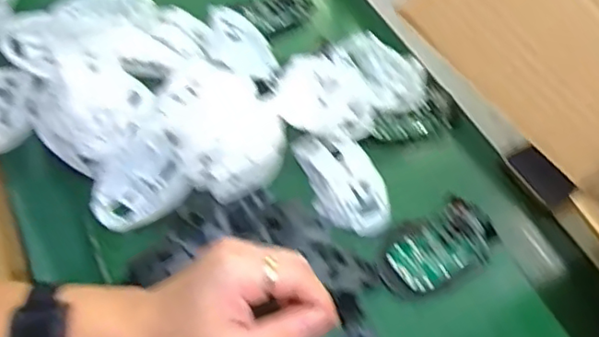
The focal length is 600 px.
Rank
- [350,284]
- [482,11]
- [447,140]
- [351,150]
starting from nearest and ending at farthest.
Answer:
[482,11] < [350,284] < [351,150] < [447,140]

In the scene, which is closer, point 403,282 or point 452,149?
point 403,282

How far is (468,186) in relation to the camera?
24.65 inches

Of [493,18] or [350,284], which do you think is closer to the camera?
[493,18]

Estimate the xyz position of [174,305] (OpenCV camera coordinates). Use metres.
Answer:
(-0.077, 0.084, 0.370)

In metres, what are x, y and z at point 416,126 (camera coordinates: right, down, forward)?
(0.119, -0.043, 0.618)

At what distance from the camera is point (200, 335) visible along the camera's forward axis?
0.36 m

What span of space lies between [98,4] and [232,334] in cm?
44.6

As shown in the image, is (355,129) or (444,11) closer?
(444,11)

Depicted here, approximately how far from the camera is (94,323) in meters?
0.37

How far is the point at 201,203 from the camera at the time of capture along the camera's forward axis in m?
0.54

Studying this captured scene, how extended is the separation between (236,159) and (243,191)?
3.3cm

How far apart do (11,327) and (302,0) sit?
19.38 inches

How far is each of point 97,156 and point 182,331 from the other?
23.0 cm

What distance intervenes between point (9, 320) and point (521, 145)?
0.48 m

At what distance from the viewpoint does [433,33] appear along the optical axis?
37.7 centimetres

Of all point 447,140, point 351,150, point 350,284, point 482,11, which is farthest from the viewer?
point 447,140

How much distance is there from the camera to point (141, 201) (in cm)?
54.4

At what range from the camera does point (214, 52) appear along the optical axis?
651 millimetres

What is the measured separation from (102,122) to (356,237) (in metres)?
0.24

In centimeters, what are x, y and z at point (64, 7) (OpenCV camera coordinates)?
(-25.3, -17.4, 65.2)

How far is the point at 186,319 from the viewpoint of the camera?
0.37 metres

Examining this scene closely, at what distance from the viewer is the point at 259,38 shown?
66.0 cm
